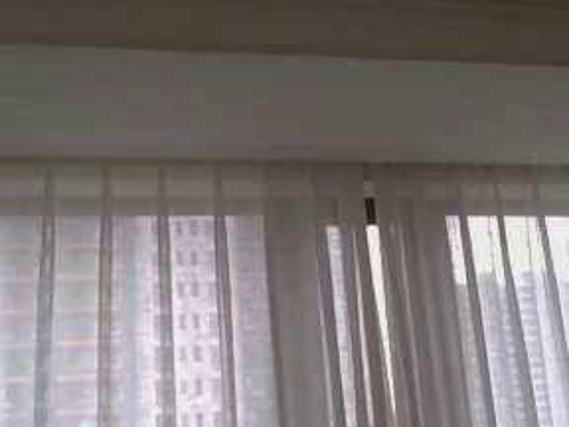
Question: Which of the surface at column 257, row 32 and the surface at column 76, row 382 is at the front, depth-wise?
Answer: the surface at column 257, row 32

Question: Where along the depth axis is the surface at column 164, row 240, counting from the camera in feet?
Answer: about 9.0 feet

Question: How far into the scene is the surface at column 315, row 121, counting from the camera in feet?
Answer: about 8.1 feet

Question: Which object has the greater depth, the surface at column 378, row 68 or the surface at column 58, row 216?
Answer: the surface at column 58, row 216

